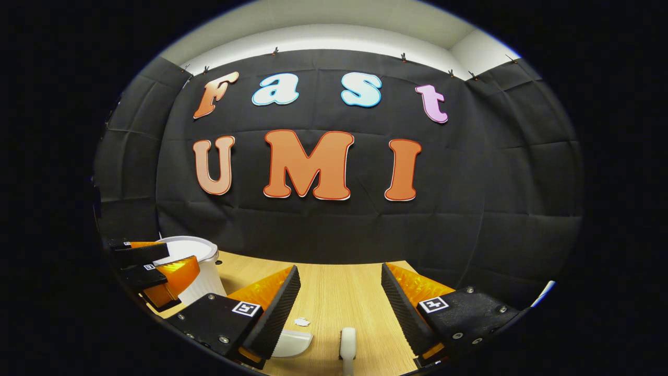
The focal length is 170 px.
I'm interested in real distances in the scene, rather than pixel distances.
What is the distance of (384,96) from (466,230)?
94.6cm

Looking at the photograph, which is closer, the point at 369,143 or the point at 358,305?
the point at 358,305

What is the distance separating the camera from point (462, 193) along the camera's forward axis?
2.416 ft

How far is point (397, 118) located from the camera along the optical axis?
0.662 meters

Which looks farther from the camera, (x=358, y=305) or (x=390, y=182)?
(x=390, y=182)

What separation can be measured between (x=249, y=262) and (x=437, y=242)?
3.107 ft

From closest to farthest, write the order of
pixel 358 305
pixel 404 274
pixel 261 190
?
pixel 404 274, pixel 358 305, pixel 261 190

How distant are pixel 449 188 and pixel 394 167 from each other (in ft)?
1.202

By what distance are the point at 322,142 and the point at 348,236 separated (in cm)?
45.1

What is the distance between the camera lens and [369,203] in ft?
2.216

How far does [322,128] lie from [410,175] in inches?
17.43

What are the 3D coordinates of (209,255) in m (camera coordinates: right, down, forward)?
(-0.293, 0.167, 0.279)

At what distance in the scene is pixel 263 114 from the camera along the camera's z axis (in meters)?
0.566

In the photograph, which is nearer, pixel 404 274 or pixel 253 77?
pixel 404 274

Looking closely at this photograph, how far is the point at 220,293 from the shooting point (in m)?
0.282

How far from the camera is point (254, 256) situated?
67.4cm

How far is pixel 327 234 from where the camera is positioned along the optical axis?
2.217ft

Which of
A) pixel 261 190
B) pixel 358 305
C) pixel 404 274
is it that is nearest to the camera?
pixel 404 274

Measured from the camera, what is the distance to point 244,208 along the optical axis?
61.3 cm

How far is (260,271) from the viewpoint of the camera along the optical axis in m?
0.577

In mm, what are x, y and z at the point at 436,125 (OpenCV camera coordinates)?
(536, -400, 701)

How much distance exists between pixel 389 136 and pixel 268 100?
0.552m

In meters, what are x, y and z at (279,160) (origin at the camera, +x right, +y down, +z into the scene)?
(-0.204, -0.133, 0.588)
